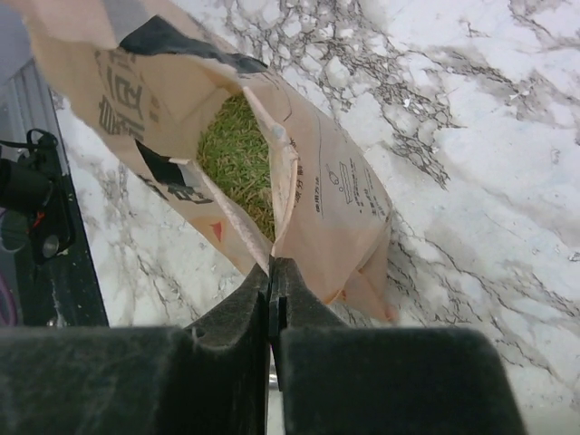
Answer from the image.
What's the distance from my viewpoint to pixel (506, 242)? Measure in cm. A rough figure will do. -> It's about 27 cm away.
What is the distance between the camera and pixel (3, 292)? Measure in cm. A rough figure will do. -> Its depth is about 48 cm.
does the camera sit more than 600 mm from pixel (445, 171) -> No.
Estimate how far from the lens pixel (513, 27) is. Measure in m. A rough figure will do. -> I'd say 0.31 m.
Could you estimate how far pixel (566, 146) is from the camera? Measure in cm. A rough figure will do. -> 27 cm from the camera.
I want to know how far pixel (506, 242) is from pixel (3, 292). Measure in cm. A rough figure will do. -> About 60 cm.
